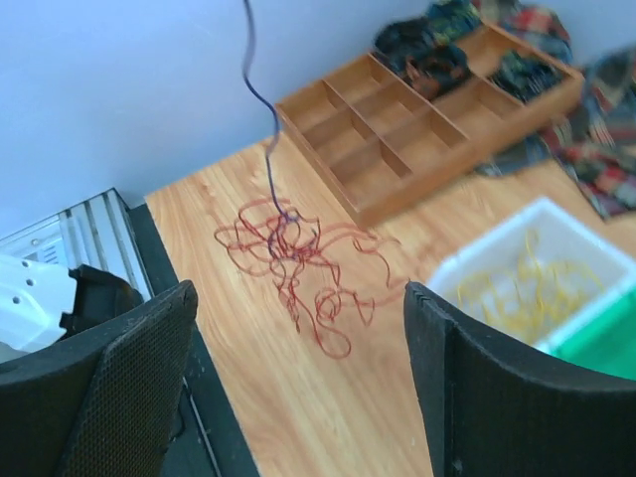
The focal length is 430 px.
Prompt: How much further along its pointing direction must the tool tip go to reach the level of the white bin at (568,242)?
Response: 198 millimetres

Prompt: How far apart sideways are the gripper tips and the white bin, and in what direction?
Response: Right by 265 millimetres

